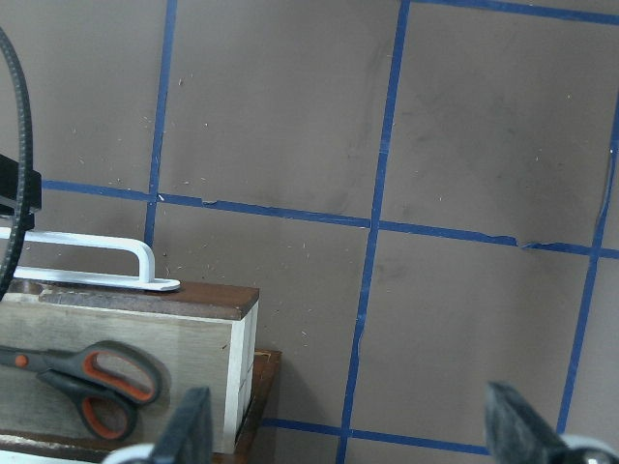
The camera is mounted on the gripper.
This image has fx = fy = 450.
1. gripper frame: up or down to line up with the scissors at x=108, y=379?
Down
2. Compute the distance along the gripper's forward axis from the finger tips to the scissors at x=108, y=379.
149 mm
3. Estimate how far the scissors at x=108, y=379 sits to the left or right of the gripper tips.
Left by 156 mm
